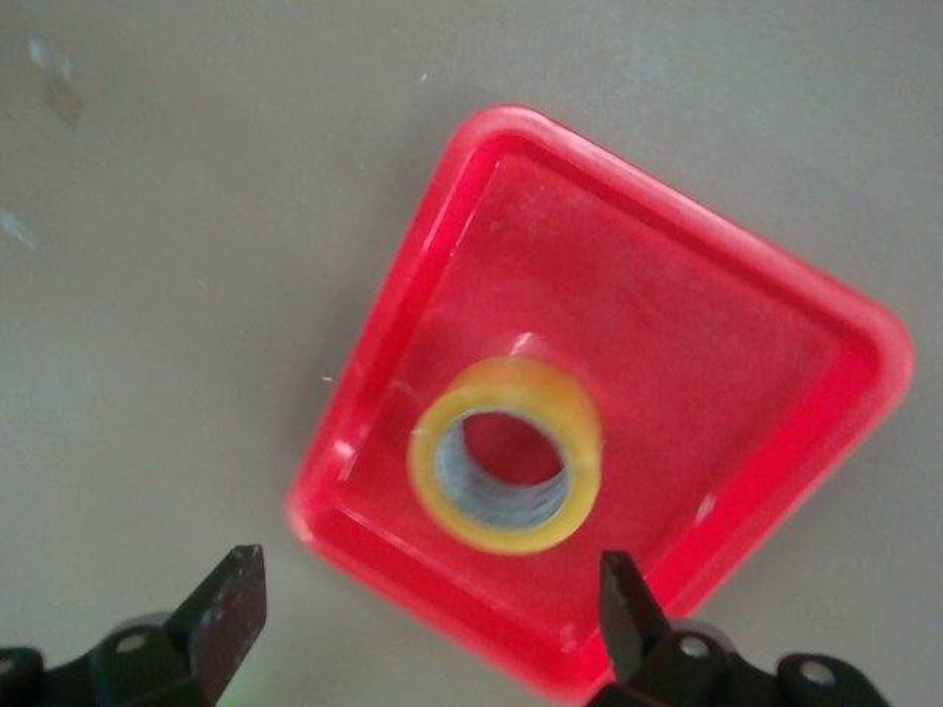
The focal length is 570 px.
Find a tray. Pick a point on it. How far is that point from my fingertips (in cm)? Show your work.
Where the fingertips would meet: pixel (437, 563), depth: about 16.4 cm
Tray: pixel (707, 339), depth: about 32.3 cm
Ahead = object depth - fingertip depth = 32.3 - 16.4 = 15.9 cm
Right of the fingertips: about 14.3 cm
Down from the fingertips: about -6.9 cm
Straight-line distance = sqrt(ahead^2 + right^2 + down^2) = sqrt(15.9^2 + 14.3^2 + (-6.9)^2) = 22.5 cm
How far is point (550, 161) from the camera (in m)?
0.31
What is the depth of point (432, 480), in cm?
34.2
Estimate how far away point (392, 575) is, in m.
0.41
